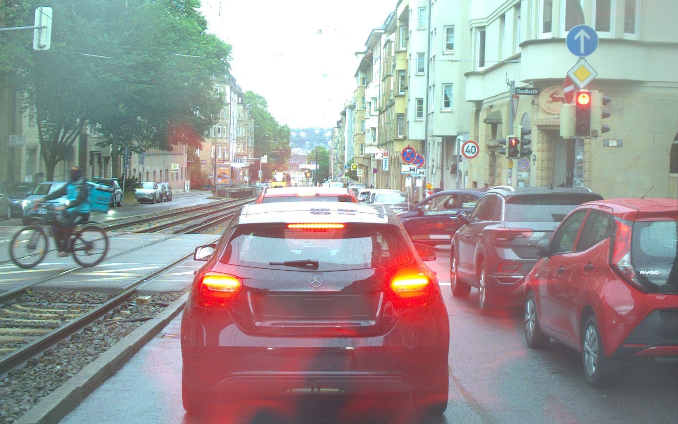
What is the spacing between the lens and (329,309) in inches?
298

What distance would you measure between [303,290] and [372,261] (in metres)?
0.47

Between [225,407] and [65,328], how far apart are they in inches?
244

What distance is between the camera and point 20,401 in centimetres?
878

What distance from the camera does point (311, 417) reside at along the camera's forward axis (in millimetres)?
7610

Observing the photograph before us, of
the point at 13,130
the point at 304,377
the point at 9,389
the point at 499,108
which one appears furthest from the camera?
the point at 13,130

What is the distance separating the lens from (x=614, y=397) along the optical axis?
9.04 metres

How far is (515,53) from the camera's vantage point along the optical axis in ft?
147

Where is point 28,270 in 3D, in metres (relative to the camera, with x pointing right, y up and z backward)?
(-5.05, -1.02, -19.82)

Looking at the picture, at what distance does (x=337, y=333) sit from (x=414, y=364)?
1.69 feet

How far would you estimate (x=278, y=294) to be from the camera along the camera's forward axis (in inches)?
301

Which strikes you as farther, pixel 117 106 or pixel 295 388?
pixel 117 106

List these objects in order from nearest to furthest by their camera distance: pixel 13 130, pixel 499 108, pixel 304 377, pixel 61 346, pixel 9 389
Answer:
pixel 304 377 < pixel 9 389 < pixel 61 346 < pixel 499 108 < pixel 13 130

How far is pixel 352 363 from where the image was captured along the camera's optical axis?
296 inches

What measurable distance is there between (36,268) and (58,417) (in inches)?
507

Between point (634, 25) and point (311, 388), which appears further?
point (634, 25)

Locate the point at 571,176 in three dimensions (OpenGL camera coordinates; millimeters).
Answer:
(6925, 928, -35737)

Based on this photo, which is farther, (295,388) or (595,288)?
(595,288)

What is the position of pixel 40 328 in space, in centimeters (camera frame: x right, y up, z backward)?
(-339, -137, -1386)

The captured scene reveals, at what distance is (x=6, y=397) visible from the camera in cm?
920

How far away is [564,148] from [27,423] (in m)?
29.3

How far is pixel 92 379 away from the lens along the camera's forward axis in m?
9.18

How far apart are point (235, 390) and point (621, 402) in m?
3.10
